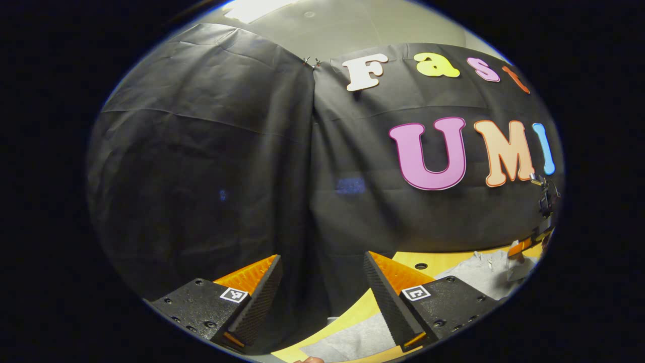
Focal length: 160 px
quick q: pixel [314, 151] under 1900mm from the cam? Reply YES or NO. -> YES.
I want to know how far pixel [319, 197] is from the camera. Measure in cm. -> 78.3
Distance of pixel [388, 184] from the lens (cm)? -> 65.7
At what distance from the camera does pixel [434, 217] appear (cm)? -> 54.4
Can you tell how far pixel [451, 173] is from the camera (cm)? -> 47.8
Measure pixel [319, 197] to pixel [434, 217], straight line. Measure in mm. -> 545
